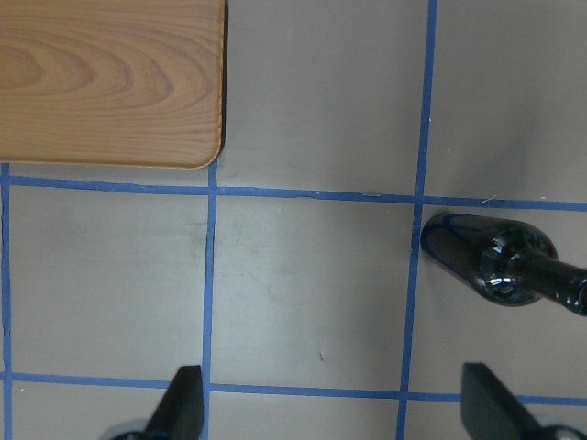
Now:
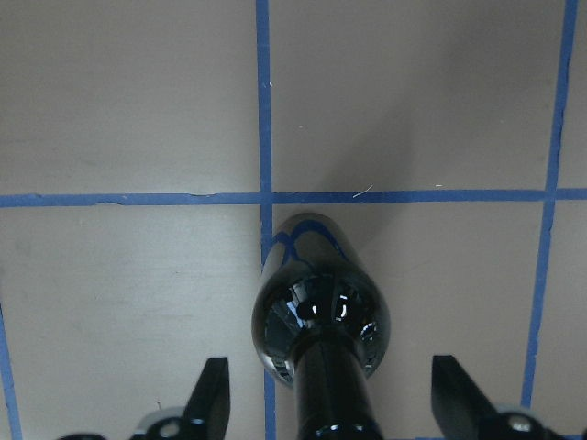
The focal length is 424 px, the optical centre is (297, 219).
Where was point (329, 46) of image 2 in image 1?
[472, 97]
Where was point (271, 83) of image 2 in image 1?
[430, 119]
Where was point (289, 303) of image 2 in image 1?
[495, 248]
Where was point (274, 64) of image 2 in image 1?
[433, 107]
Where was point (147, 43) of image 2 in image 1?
[348, 88]
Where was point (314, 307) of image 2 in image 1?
[511, 248]
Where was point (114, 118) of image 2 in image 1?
[318, 137]
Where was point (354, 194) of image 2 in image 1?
[482, 201]
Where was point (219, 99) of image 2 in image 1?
[393, 128]
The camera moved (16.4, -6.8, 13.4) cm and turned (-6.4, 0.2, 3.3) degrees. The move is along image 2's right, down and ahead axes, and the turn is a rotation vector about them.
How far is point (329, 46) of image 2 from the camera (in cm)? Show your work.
Same point in image 1: (472, 97)
Lens distortion: small
Corrected for the turn = (472, 97) rotated by (6.4, -0.2, -3.3) degrees = (468, 34)
Parallax in x = 468 - 329 = 139 px
Pixels from centre = 468 - 297 = 171 px
Depth = (focal length * move right - pixels from centre * move ahead) / parallax = (424 * 16.4 - 171 * 13.4) / 139 = (6953.6 - 2291.4) / 139 = 4662.2 / 139 = 33.5 cm
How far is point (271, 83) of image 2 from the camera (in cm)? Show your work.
Same point in image 1: (430, 119)
Lens distortion: small
Corrected for the turn = (430, 119) rotated by (6.4, -0.2, -3.3) degrees = (425, 60)
Parallax in x = 425 - 271 = 154 px
Pixels from centre = 425 - 297 = 128 px
Depth = (focal length * move right - pixels from centre * move ahead) / parallax = (424 * 16.4 - 128 * 13.4) / 154 = (6953.6 - 1715.2) / 154 = 5238.4 / 154 = 34.0 cm
